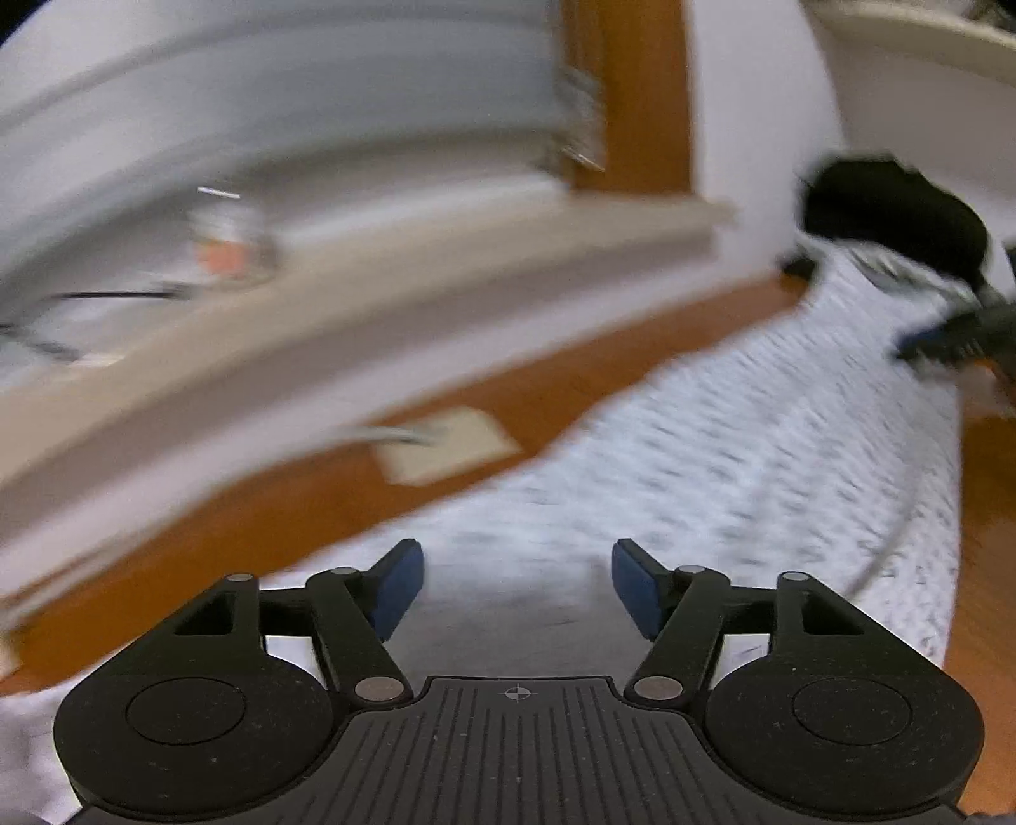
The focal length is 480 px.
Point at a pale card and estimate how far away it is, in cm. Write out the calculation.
Position in the image: (444, 444)
Edge pixels: (382, 467), (501, 425)
Size in the image = sqrt((501 - 382)**2 + (467 - 425)**2) = 126 px
Actual size ~ 7.6 cm
Distance from the camera = focal length * actual size / size in the image = 480 * 7.6 / 126 = 29.0 cm
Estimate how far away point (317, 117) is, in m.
0.255
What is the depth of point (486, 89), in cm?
31.8
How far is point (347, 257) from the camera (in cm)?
25.1
